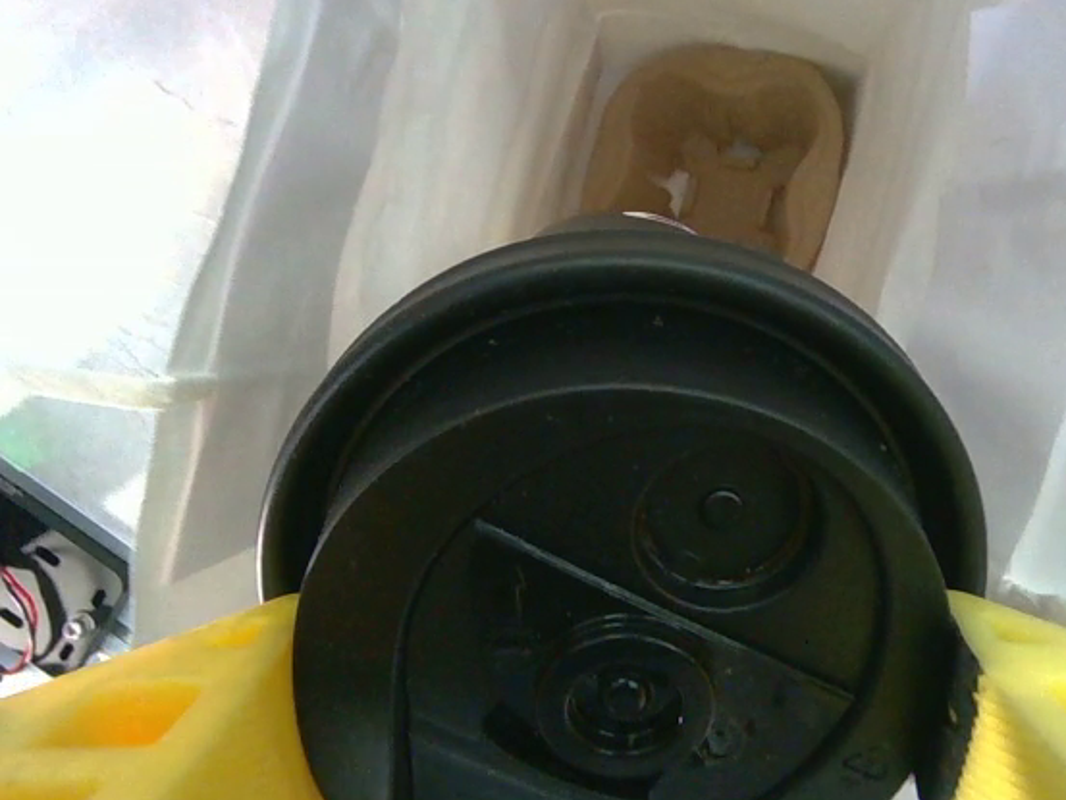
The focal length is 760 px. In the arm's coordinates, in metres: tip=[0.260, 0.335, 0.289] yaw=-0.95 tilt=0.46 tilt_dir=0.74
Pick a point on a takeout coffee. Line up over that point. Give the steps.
Takeout coffee: at (627, 525)
Where the gripper would land: (620, 639)
Error right in the image ~ 0.001 m
Error up in the image ~ 0.017 m
Image right, in the arm's axes = (cos(yaw), sin(yaw)) = (cos(-0.95), sin(-0.95)) = (0.582, -0.813)
Image up, in the arm's axes = (-sin(yaw), cos(yaw)) = (0.813, 0.582)
Move = error right * image right + error up * image up = 0.001 * (0.582, -0.813) + 0.017 * (0.813, 0.582) = (0.014, 0.009) m
Goal = tip + move = (0.260, 0.335) + (0.014, 0.009) = (0.274, 0.344) m
Distance to move = sqrt(0.014**2 + 0.009**2) = 0.017 m
Lined up before moving (within 0.02 m)? 0.017 < 0.02, so yes
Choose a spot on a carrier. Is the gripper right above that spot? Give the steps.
Carrier: at (716, 159)
Where the gripper would land: (620, 639)
Error right in the image ~ 0.033 m
Error up in the image ~ 0.124 m
Image right, in the arm's axes = (cos(yaw), sin(yaw)) = (cos(-0.95), sin(-0.95)) = (0.582, -0.813)
Image up, in the arm's axes = (-sin(yaw), cos(yaw)) = (0.813, 0.582)
Move = error right * image right + error up * image up = 0.033 * (0.582, -0.813) + 0.124 * (0.813, 0.582) = (0.120, 0.045) m
Goal = tip + move = (0.260, 0.335) + (0.120, 0.045) = (0.380, 0.380) m
Distance to move = sqrt(0.120**2 + 0.045**2) = 0.128 m
Lined up (within 0.02 m)? 0.128 >= 0.02, so no
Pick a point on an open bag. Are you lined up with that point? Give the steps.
Open bag: at (444, 139)
Where the gripper would land: (620, 639)
Error right in the image ~ -0.098 m
Error up in the image ~ 0.139 m
Image right, in the arm's axes = (cos(yaw), sin(yaw)) = (cos(-0.95), sin(-0.95)) = (0.582, -0.813)
Image up, in the arm's axes = (-sin(yaw), cos(yaw)) = (0.813, 0.582)
Move = error right * image right + error up * image up = -0.098 * (0.582, -0.813) + 0.139 * (0.813, 0.582) = (0.056, 0.161) m
Goal = tip + move = (0.260, 0.335) + (0.056, 0.161) = (0.316, 0.496) m
Distance to move = sqrt(0.056**2 + 0.161**2) = 0.170 m
Lined up (within 0.02 m)? 0.170 >= 0.02, so no
